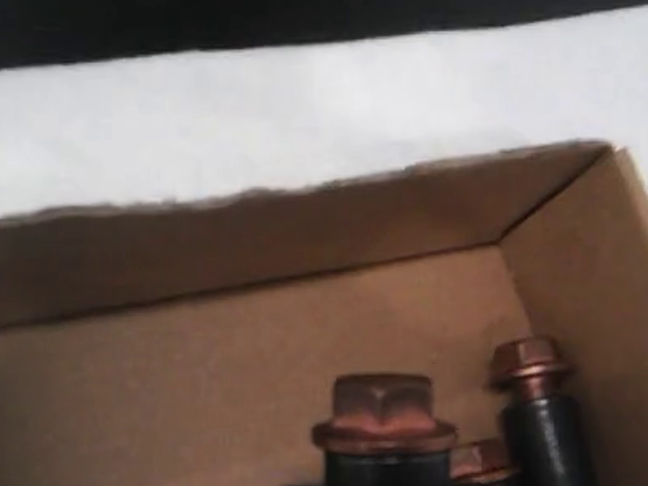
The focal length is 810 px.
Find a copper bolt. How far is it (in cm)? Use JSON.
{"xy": [528, 366], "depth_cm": 18.7}
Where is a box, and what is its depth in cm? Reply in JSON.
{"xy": [91, 384], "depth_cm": 16.8}
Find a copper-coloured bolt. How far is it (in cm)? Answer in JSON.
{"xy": [381, 409], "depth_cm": 10.4}
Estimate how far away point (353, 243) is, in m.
0.177
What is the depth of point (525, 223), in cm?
19.7
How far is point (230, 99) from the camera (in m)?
0.194
